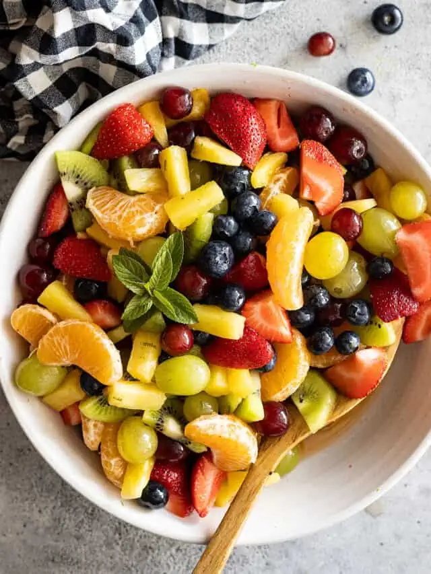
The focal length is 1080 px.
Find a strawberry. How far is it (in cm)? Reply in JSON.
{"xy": [320, 177], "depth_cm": 55.6}
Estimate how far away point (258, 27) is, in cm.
63.2
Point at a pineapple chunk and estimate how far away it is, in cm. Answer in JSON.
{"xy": [193, 204], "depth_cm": 53.8}
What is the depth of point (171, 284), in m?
0.554
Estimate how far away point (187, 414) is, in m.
0.562
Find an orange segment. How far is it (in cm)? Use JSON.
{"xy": [81, 350], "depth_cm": 53.7}
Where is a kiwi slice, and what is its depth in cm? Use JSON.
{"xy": [79, 183], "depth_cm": 56.0}
